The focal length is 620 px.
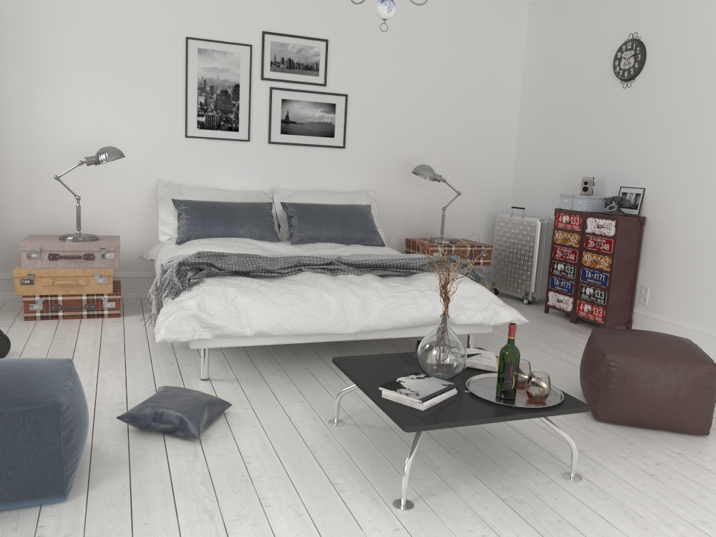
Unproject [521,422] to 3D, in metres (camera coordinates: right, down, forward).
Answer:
(0.81, 0.76, 3.05)

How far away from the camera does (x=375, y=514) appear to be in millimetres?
2175

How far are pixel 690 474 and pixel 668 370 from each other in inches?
20.7

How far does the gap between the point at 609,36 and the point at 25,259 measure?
4873mm

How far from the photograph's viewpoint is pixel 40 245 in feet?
14.2

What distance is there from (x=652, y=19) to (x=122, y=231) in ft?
14.9

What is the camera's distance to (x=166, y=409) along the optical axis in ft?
8.83

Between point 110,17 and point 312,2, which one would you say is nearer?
point 110,17

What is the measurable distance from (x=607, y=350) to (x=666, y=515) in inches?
37.4

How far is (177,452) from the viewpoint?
8.39 ft

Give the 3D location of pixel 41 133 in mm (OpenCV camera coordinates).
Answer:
(-2471, -1057, 4843)

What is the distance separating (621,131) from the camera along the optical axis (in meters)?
5.06

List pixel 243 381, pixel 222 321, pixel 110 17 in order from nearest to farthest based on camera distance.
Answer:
pixel 222 321 → pixel 243 381 → pixel 110 17

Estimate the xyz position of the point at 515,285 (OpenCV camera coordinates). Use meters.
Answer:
(1.51, 0.16, 5.95)

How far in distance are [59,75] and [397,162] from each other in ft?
9.74

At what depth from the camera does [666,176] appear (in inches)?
183

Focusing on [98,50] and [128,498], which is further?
[98,50]

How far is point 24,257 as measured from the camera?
4.31 meters

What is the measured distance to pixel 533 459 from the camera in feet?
8.72

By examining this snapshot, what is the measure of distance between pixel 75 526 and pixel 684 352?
273 cm

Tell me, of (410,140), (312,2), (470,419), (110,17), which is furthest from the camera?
(410,140)

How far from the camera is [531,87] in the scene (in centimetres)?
616

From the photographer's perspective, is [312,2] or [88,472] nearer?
[88,472]
